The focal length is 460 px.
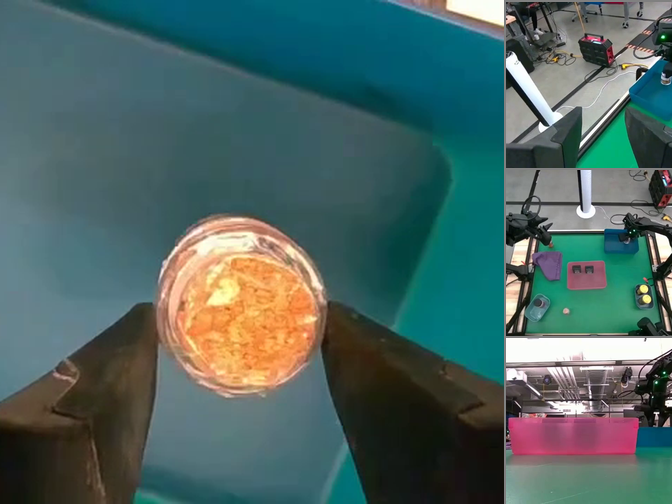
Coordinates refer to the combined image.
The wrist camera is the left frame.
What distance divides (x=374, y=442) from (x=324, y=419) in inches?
4.28

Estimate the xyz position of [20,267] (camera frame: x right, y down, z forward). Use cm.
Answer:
(-9.0, 0.6, 16.9)

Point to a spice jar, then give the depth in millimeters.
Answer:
(240,304), 104 millimeters

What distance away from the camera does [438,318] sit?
169 millimetres

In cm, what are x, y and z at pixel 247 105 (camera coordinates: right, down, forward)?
(-0.2, -5.3, 16.7)

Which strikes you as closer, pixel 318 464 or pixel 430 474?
pixel 430 474

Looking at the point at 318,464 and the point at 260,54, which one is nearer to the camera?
the point at 260,54

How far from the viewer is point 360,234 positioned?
0.178 meters

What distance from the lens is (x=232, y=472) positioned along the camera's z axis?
189 mm

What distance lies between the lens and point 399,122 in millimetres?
171

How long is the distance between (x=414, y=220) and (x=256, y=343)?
10.2cm

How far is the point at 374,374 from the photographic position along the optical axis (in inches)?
3.33

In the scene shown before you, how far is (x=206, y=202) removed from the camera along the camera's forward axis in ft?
0.562

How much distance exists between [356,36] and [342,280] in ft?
0.289

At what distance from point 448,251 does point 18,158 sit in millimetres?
163

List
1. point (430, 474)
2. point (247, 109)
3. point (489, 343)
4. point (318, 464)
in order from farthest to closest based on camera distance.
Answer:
point (318, 464) > point (247, 109) > point (489, 343) > point (430, 474)

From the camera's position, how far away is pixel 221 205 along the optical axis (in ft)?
0.564

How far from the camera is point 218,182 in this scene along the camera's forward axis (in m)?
0.170
